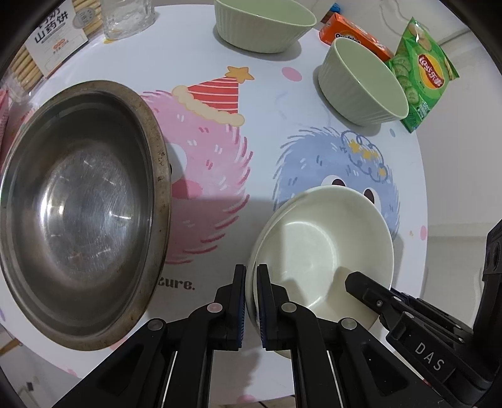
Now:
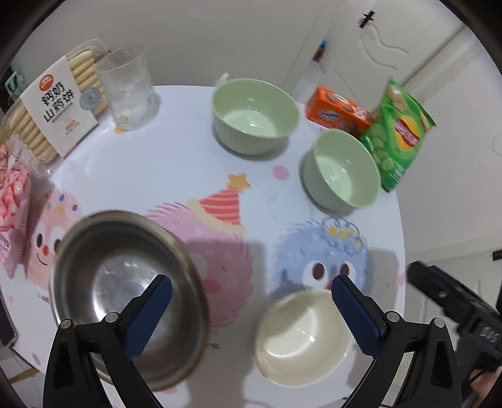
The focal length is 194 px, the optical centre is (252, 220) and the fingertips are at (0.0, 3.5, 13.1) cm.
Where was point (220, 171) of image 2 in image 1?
[218, 63]
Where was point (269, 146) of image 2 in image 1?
[279, 44]
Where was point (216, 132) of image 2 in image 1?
[218, 32]
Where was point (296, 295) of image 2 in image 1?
[305, 194]
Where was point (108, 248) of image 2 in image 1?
[69, 140]
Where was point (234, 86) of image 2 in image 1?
out of view
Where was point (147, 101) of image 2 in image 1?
[143, 10]
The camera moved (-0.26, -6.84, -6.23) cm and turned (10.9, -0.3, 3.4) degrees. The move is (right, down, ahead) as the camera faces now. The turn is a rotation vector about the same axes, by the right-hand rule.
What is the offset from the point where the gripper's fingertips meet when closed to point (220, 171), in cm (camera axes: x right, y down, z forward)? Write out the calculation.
Same point in image 1: (218, 63)
Lens distortion: too large to triangulate
Estimated depth ≈ 24.3 cm
Right of the camera ≈ -4.1 cm
Down from the camera ≈ -6.3 cm
Offset = (right, down, depth) - fingertips = (-4.1, -6.3, 24.3) - (0.0, 3.5, 13.1) = (-4.1, -9.8, 11.2) cm
Between the fingers? no
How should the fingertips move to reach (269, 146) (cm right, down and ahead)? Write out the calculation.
Same point in image 1: (279, 44)
Lens distortion: too large to triangulate
Estimated depth ≈ 23.0 cm
Right of the camera ≈ 2.1 cm
Down from the camera ≈ -9.3 cm
Offset = (right, down, depth) - fingertips = (2.1, -9.3, 23.0) - (0.0, 3.5, 13.1) = (2.1, -12.8, 9.9) cm
Between the fingers? no
